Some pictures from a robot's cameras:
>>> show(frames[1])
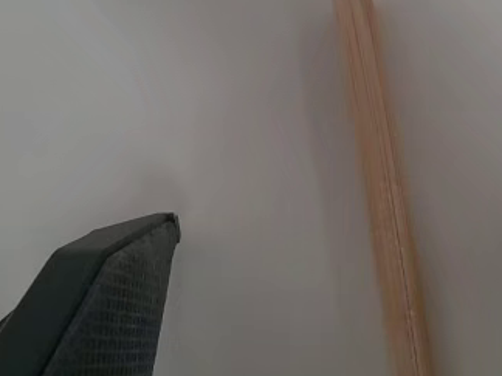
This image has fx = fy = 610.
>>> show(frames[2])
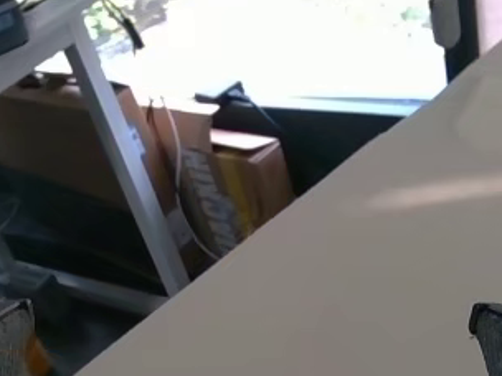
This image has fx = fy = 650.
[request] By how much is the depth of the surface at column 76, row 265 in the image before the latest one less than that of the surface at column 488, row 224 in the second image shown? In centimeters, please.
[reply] 17.6 centimetres
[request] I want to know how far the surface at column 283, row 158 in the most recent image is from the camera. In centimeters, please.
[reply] 127.2 centimetres
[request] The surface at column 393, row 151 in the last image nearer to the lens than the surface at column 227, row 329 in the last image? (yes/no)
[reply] no
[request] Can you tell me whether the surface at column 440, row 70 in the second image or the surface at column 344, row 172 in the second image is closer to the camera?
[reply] the surface at column 344, row 172 in the second image
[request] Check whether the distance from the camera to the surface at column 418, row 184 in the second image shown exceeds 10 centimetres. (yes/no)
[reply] yes
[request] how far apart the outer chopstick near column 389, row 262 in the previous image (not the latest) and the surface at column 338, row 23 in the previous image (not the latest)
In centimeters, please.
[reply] 4.1 centimetres
